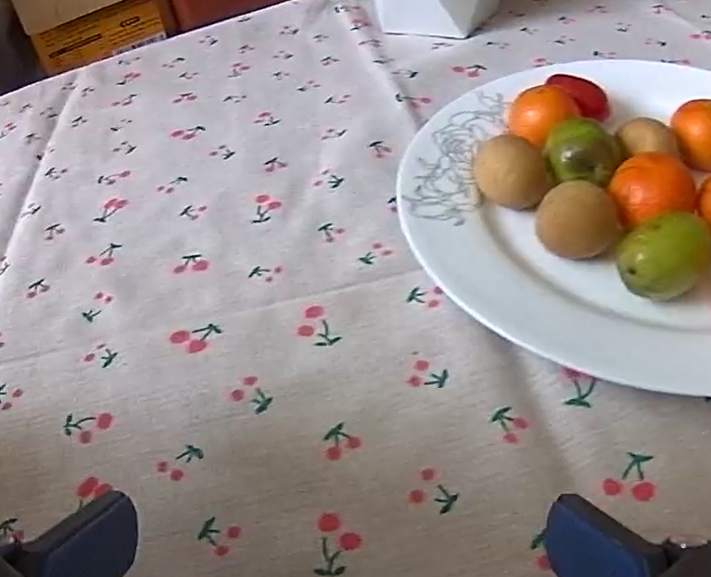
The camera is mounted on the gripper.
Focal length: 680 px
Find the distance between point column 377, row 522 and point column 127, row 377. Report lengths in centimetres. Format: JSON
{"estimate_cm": 10.1}
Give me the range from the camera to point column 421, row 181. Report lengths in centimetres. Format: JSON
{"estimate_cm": 26.3}
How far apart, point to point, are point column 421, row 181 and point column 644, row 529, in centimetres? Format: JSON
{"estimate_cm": 15.3}
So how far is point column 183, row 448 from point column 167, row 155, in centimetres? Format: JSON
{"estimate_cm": 18.3}
